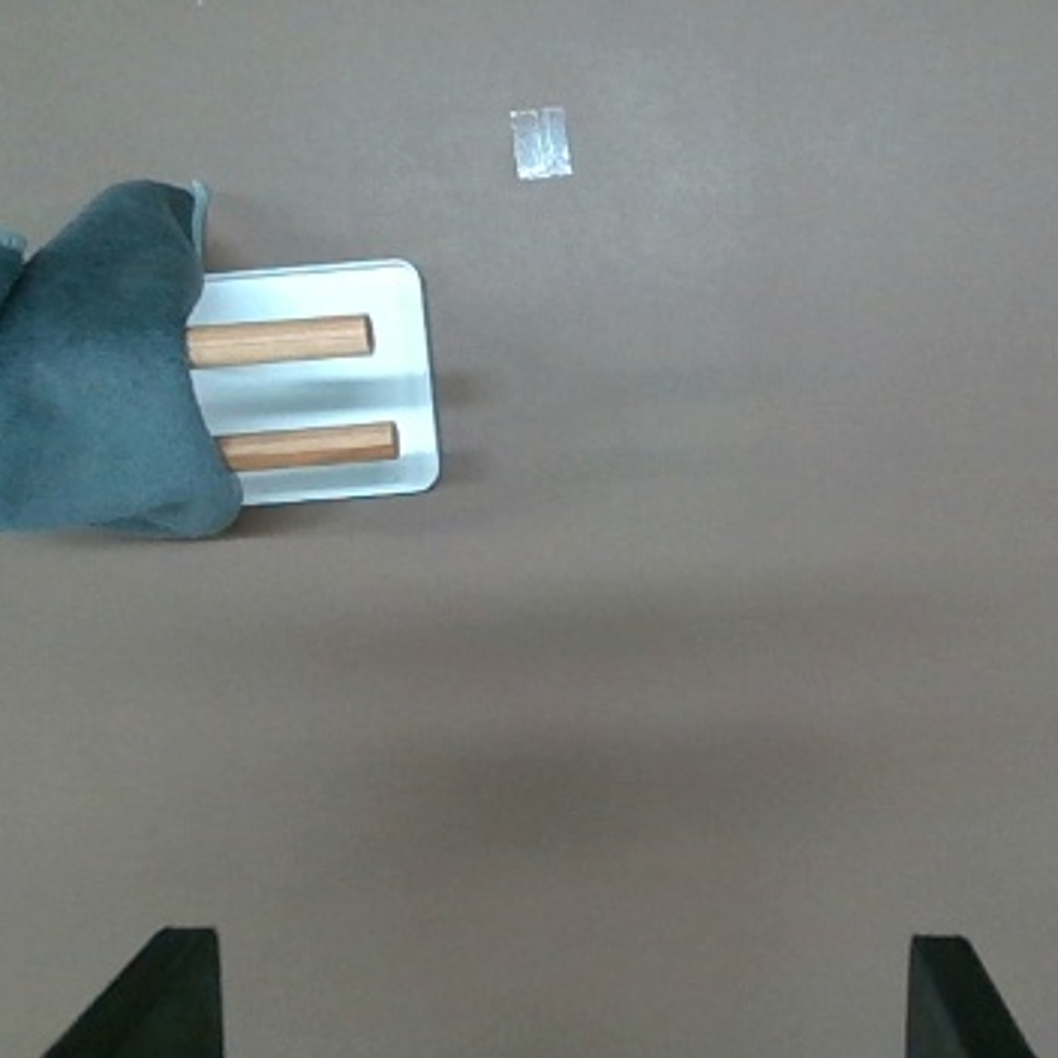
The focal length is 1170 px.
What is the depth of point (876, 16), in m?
0.522
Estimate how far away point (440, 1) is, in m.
0.514
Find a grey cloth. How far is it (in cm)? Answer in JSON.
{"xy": [22, 389], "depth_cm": 38.7}
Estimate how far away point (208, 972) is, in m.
0.146
